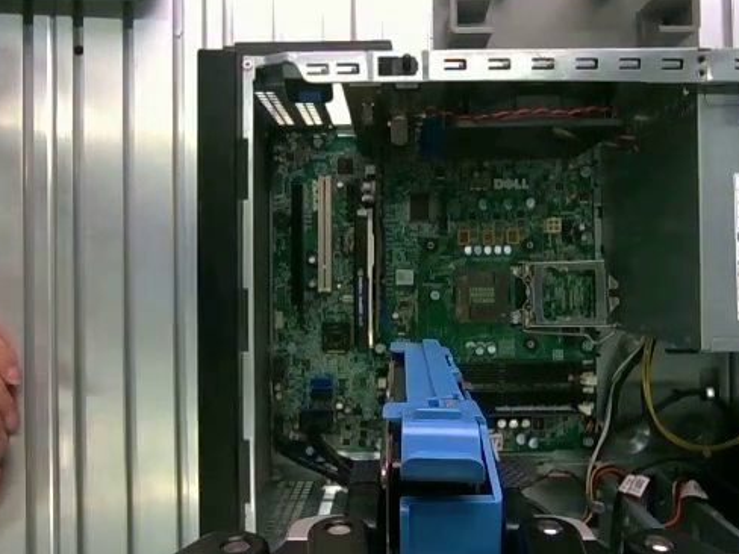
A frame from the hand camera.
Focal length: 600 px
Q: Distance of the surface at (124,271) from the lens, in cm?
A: 48.2
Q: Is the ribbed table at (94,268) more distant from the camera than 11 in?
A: yep
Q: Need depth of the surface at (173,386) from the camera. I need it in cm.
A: 48.1
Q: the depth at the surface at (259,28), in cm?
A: 47.6
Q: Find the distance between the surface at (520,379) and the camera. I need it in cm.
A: 44.5
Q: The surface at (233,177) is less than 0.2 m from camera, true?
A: nope
